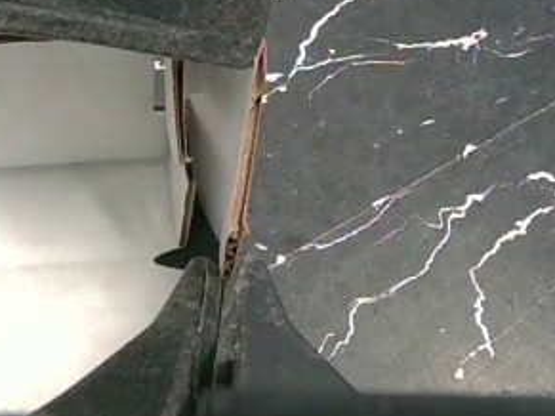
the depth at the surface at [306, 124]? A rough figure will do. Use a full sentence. The surface at [306, 124] has a depth from the camera of 211 mm.
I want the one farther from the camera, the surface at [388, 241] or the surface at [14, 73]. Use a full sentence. From the camera's viewpoint, the farther of the surface at [388, 241] and the surface at [14, 73] is the surface at [388, 241].
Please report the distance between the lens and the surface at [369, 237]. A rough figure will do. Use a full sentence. Relative to the camera, the surface at [369, 237] sits at a depth of 199 mm.
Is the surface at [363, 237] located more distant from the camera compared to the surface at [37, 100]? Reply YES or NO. YES.
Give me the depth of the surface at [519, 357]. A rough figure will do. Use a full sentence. The camera sees the surface at [519, 357] at a depth of 191 mm.
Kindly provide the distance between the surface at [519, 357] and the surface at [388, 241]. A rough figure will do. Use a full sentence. A string stretched from the surface at [519, 357] to the surface at [388, 241] would measure 40 mm.
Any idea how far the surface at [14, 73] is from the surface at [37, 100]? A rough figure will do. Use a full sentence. Taking depth into account, the surface at [14, 73] and the surface at [37, 100] are 10 mm apart.
